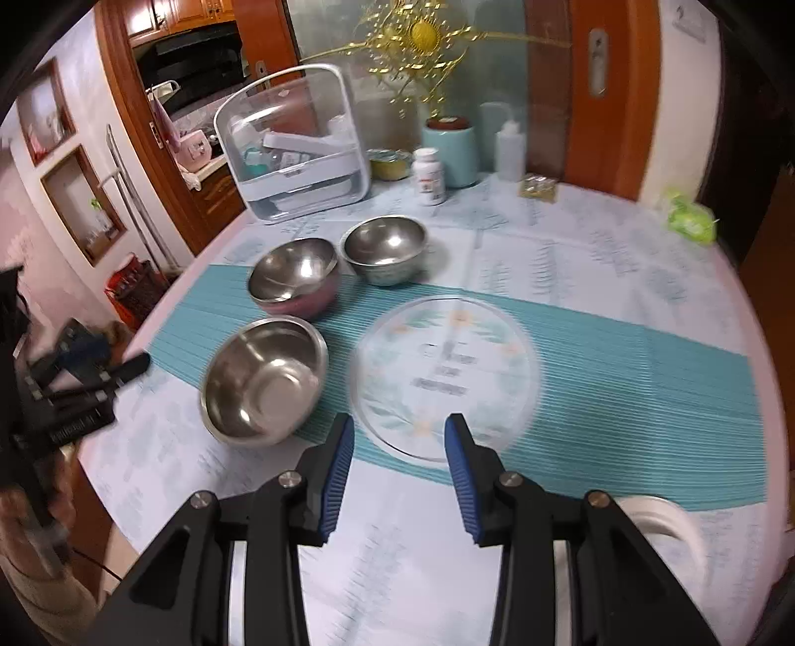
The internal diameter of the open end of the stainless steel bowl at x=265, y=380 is 138 millimetres.
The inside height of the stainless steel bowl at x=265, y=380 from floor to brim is 49 millimetres.
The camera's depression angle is 50 deg.
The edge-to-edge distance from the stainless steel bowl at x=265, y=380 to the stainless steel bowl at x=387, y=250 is 85 millimetres.
